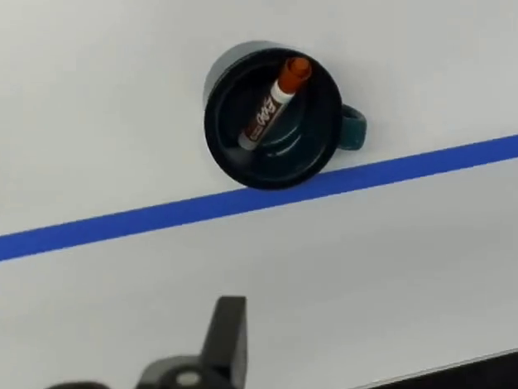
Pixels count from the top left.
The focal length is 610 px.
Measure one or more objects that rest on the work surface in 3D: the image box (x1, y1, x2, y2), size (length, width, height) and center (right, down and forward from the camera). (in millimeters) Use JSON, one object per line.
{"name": "dark green mug", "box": [204, 41, 367, 190], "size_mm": [114, 108, 99], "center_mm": [10, -73, 490]}

